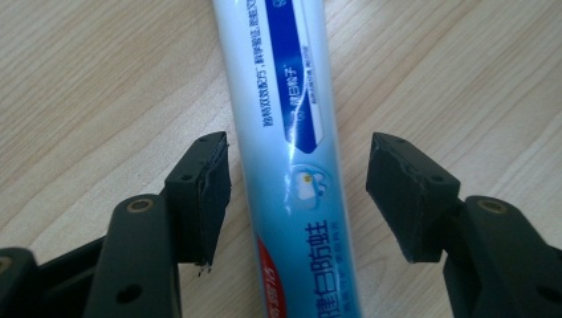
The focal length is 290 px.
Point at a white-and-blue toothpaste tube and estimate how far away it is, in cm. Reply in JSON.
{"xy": [272, 29], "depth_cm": 10.9}
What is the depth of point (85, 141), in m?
0.130
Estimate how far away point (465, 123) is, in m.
0.139
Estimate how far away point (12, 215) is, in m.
0.127
